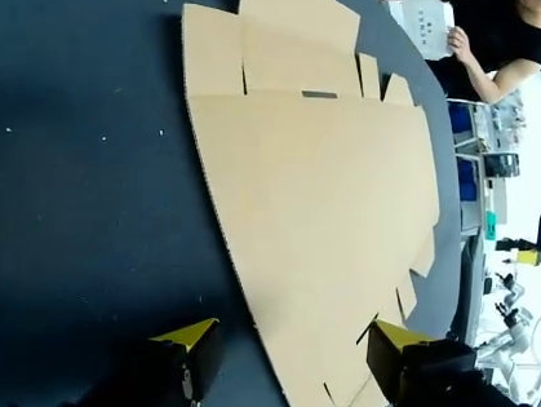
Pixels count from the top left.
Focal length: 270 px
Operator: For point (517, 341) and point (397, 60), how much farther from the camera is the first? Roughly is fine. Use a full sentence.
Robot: The depth of point (517, 341) minus the depth of point (397, 60) comes out to 55 cm.
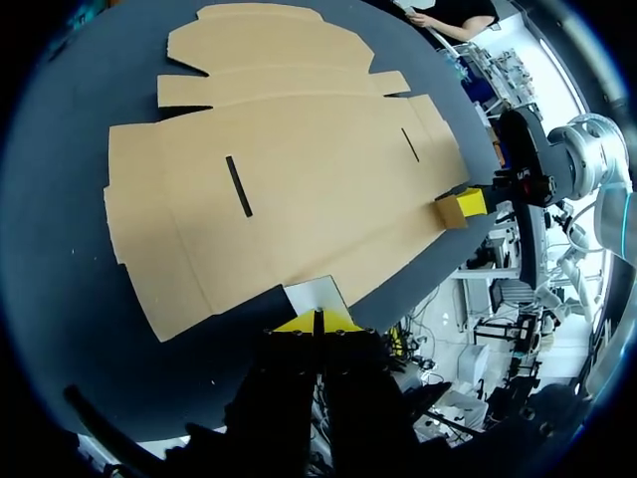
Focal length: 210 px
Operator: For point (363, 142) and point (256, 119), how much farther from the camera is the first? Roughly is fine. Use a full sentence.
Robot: The depth of point (363, 142) minus the depth of point (256, 119) comes out to 4 cm.
